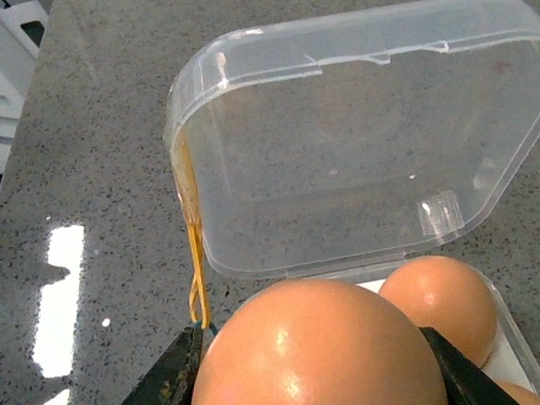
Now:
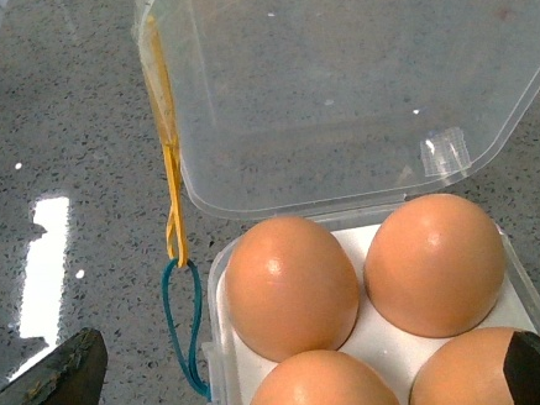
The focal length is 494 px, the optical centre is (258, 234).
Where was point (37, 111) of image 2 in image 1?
[65, 165]
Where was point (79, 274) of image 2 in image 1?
[105, 323]
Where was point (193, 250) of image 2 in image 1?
[210, 299]
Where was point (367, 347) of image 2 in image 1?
hidden
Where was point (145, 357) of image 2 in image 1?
hidden
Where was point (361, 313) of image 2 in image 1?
hidden
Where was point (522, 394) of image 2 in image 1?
on the gripper
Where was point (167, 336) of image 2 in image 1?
hidden
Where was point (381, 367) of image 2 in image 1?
out of view
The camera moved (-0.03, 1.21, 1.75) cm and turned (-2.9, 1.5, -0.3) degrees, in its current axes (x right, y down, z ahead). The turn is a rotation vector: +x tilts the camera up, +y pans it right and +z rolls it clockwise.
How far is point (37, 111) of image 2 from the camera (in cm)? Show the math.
Same point in image 1: (65, 165)
Lens distortion: small
Without the rotation = (65, 165) rotated by (2.9, -1.5, 0.3) degrees = (49, 137)
Disparity in y = 137 - 111 = 26 px
Pixels from centre = 137 - 234 = -97 px
Depth = (focal length * move down - pixels from centre * move ahead) / disparity = (494 * 1.21 - (-97) * 1.75) / 26 = (597.74 - (-169.75)) / 26 = 767.49 / 26 = 29.5 cm
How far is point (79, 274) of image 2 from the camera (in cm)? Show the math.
Same point in image 1: (105, 323)
Lens distortion: small
Without the rotation = (105, 323) rotated by (2.9, -1.5, 0.3) degrees = (92, 297)
Disparity in y = 297 - 274 = 23 px
Pixels from centre = 297 - 234 = 63 px
Depth = (focal length * move down - pixels from centre * move ahead) / disparity = (494 * 1.21 - 63 * 1.75) / 23 = (597.74 - 110.25) / 23 = 487.49 / 23 = 21.2 cm
